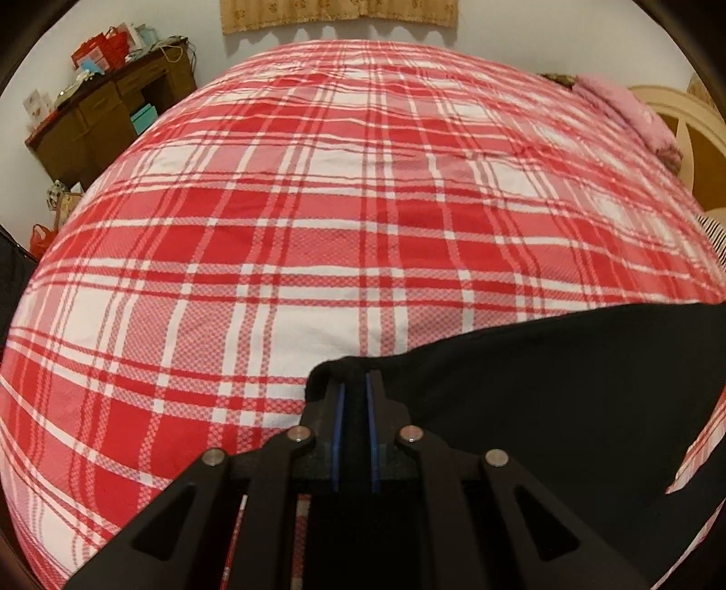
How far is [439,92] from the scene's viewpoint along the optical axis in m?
0.326

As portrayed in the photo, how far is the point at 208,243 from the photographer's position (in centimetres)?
16.0

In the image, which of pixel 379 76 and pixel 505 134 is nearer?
pixel 505 134

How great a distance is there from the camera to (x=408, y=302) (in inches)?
5.85

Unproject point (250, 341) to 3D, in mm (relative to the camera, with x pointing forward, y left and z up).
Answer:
(131, 52, -16)

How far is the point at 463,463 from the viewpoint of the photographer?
0.227 feet

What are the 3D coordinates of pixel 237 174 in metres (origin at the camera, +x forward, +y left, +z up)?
(0.196, 0.097, 0.112)

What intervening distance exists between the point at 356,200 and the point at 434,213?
0.057 m

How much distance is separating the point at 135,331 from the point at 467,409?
185 mm

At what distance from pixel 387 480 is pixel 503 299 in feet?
0.429

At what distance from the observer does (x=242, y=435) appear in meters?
0.109

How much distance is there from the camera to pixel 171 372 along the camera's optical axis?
0.118 meters

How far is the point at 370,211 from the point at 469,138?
0.181m

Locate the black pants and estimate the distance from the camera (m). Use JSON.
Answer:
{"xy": [566, 386], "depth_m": 0.125}

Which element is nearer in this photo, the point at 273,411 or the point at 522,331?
the point at 273,411

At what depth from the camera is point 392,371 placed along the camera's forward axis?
0.419ft

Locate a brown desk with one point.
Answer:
(105, 118)

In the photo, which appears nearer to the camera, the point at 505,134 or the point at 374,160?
the point at 374,160

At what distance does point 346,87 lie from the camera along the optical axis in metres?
0.315
